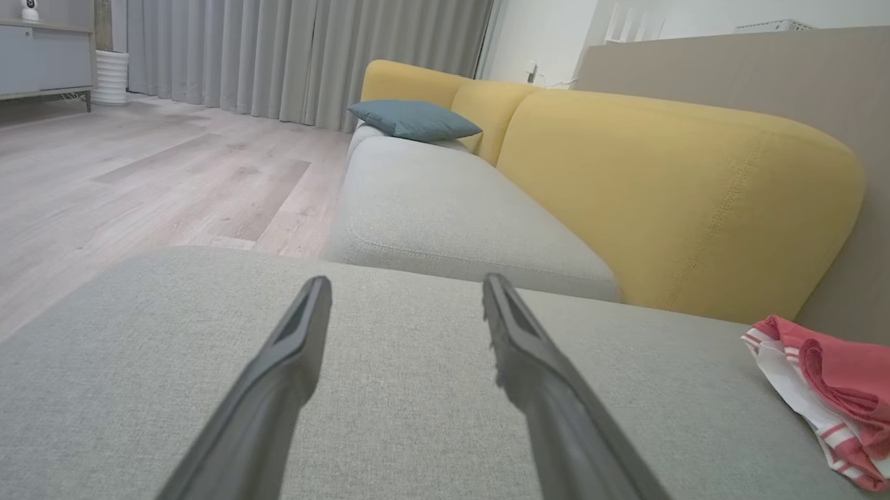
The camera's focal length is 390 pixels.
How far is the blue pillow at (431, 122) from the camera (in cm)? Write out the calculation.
True span: about 64.1 cm
Endpoints: (348, 108), (480, 131)
Span in the image = sqrt((480 - 348)^2 + (131 - 108)^2) = 134 px
Depth = focal length * true span / span in the image = 390 * 64.1 / 134 = 186.6 cm
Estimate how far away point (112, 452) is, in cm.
22.1
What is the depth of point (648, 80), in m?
1.292
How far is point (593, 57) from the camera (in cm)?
166.6
